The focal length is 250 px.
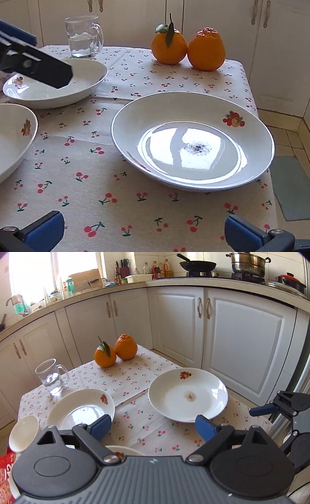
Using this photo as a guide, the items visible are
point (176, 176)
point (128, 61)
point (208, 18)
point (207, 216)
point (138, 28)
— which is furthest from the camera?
point (138, 28)

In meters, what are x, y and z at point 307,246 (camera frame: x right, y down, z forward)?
(0.058, 0.043, 0.073)

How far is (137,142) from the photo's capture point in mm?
285

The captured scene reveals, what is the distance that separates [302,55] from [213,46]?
92.5cm

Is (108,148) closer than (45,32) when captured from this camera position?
Yes

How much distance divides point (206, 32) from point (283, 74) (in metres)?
0.914

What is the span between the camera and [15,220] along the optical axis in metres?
0.191

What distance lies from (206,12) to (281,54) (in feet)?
1.416

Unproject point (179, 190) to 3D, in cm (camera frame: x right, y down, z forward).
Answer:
(2.4, 6.2, 23.4)

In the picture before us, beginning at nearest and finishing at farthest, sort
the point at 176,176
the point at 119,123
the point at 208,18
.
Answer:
the point at 176,176
the point at 119,123
the point at 208,18

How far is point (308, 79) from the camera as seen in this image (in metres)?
1.156

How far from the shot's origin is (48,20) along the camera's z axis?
4.217ft

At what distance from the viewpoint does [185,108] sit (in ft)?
1.107

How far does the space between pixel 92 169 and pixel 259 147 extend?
185mm

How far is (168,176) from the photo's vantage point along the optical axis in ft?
0.799

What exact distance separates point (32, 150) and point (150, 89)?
22.1 cm

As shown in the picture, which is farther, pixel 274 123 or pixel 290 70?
pixel 274 123

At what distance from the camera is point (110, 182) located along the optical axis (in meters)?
0.240

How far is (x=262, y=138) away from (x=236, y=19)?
1037 millimetres

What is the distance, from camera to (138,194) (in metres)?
0.229

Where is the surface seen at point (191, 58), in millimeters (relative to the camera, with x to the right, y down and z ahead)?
(77, -144, 512)

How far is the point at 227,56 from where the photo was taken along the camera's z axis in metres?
1.218

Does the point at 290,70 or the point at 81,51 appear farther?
the point at 290,70
